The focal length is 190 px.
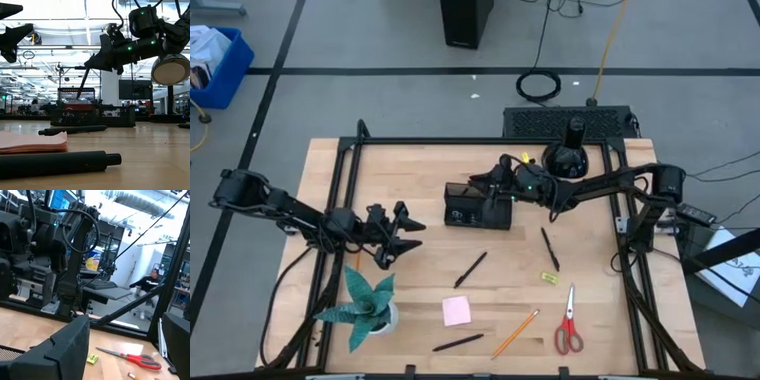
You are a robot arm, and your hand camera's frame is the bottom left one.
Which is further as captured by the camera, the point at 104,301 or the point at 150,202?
the point at 150,202

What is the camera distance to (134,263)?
16.304 feet

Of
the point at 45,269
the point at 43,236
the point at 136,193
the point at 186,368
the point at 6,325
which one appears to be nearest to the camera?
the point at 186,368

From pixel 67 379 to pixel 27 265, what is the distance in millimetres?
236

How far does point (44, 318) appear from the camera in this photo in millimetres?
663

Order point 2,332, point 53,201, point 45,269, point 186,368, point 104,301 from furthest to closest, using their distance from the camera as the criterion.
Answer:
point 53,201 > point 104,301 > point 2,332 > point 45,269 > point 186,368

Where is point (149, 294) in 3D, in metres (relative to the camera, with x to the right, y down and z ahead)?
(0.205, 0.034, 0.679)

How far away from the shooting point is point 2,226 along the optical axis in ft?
0.876

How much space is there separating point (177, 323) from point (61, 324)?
23.43 inches

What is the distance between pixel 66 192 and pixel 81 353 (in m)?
1.388

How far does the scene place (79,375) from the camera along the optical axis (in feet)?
0.275

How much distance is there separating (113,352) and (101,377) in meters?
0.135

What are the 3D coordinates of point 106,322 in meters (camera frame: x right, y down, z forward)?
(0.044, 0.142, 0.694)

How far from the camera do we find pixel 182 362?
0.080 meters

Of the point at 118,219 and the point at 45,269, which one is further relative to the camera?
the point at 118,219

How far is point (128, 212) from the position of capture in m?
4.487

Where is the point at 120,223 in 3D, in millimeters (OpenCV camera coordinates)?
(650, -1584, 4729)

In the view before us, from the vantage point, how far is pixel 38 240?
1.094 ft

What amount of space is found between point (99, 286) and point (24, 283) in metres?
1.024

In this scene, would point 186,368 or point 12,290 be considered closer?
point 186,368

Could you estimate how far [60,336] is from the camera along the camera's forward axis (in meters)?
0.076

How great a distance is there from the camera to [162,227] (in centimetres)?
460.1

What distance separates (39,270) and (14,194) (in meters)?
5.486
